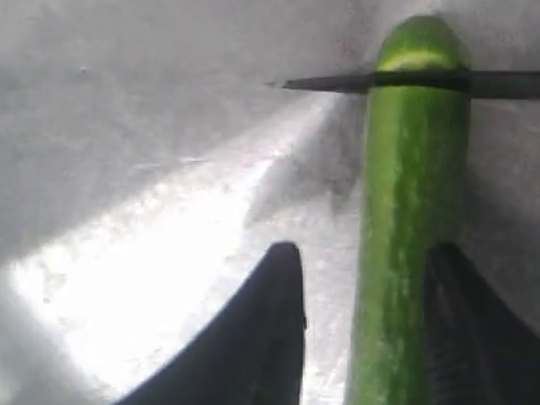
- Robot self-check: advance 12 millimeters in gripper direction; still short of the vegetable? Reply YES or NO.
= YES
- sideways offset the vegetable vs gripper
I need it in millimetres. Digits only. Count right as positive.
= +11
